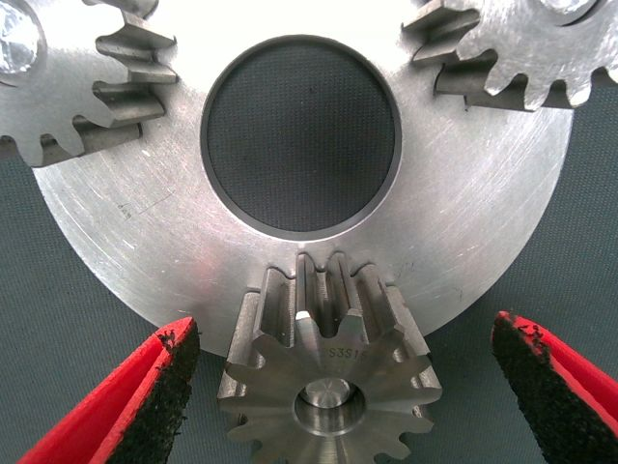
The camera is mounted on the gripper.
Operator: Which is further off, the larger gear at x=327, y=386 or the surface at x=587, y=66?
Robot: The larger gear at x=327, y=386 is further.
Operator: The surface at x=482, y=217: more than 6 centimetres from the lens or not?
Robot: yep
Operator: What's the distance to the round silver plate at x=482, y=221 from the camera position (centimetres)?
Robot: That's 10.1 centimetres.
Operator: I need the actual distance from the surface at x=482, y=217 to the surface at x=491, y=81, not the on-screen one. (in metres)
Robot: 0.046 metres
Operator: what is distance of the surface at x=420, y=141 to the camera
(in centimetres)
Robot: I'd estimate 9.3 centimetres.
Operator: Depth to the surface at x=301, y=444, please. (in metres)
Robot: Maybe 0.090 metres.
